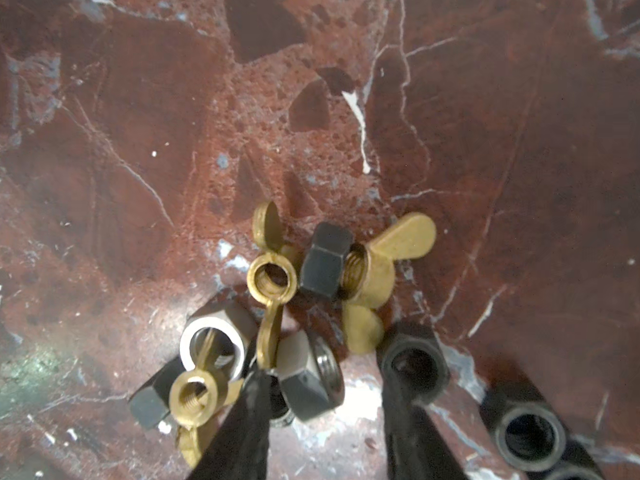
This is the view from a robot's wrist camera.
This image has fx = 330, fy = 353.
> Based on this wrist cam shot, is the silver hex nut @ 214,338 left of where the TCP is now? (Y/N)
Y.
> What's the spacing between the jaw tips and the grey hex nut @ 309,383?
Approximately 5 millimeters.
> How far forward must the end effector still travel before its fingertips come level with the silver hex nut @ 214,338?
Approximately 17 millimeters.
